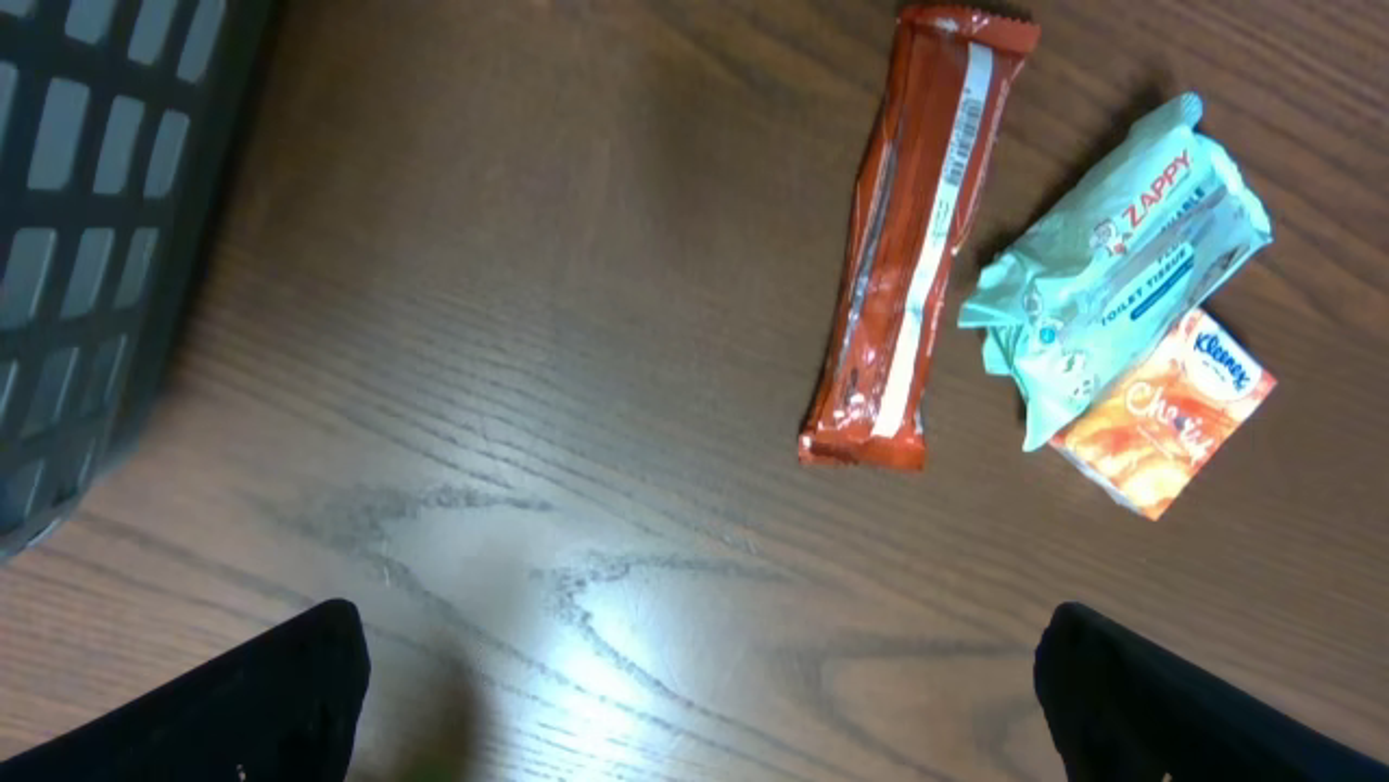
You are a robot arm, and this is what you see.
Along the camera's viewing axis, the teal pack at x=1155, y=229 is 0.252 m out.
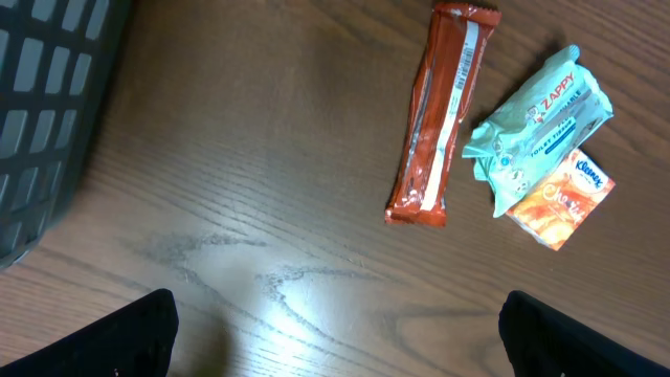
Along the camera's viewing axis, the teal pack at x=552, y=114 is 0.253 m out.
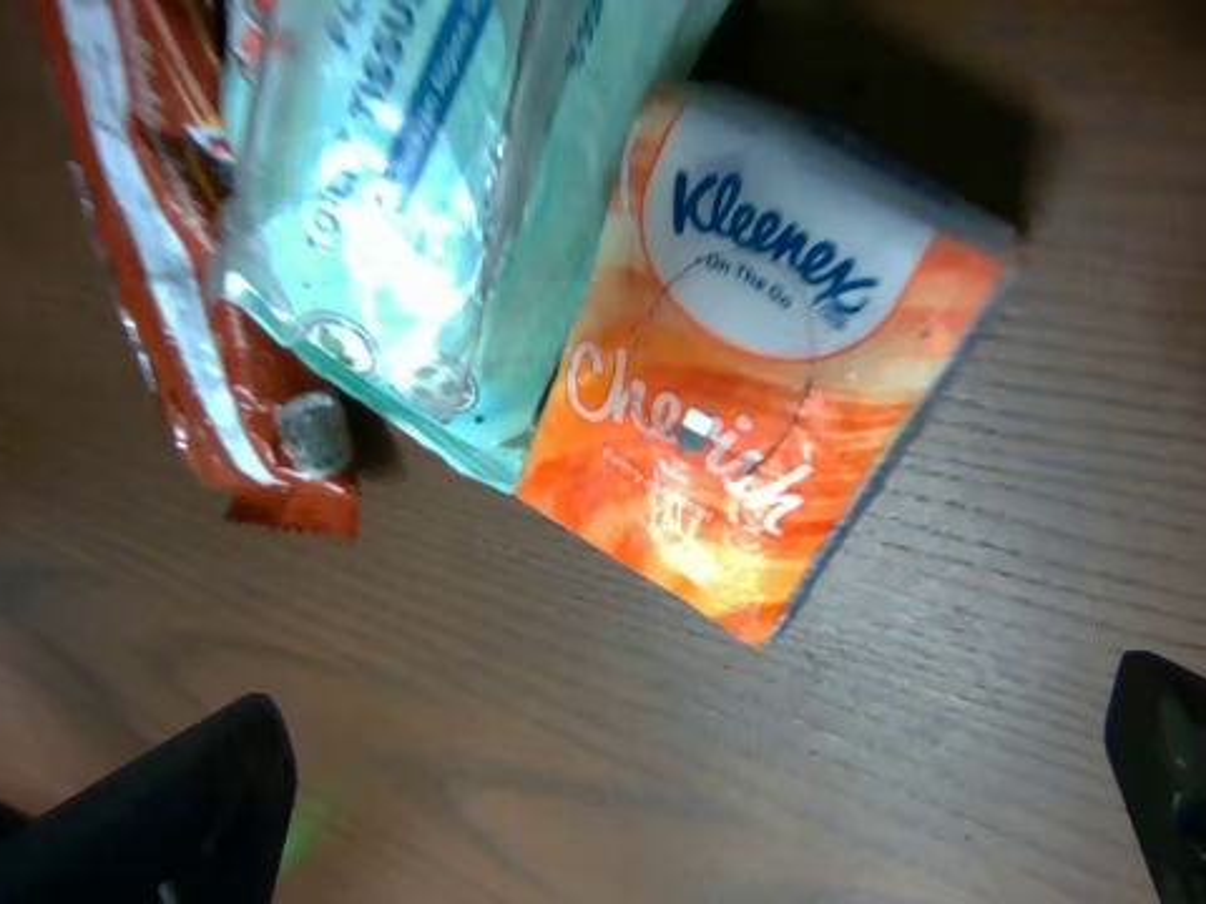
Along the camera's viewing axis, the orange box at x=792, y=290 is 0.103 m out.
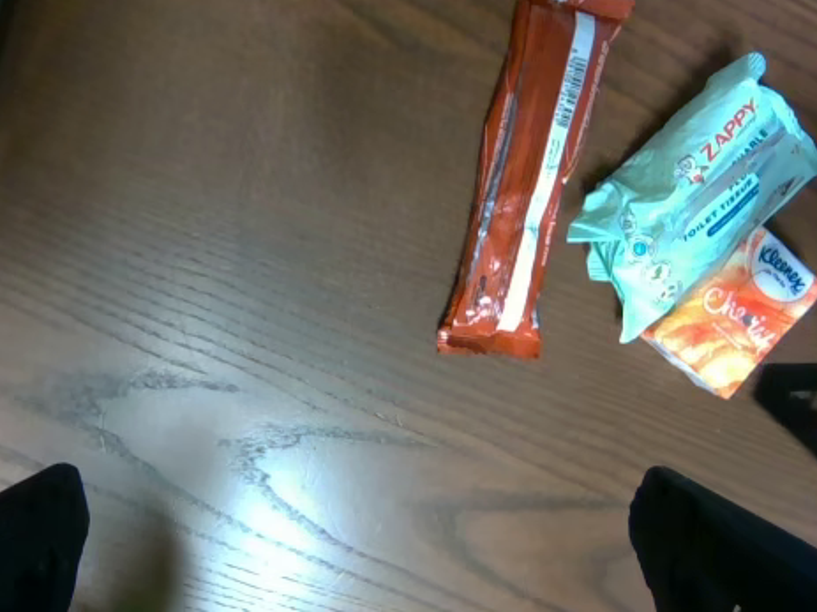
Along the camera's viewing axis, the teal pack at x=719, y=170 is 0.253 m out.
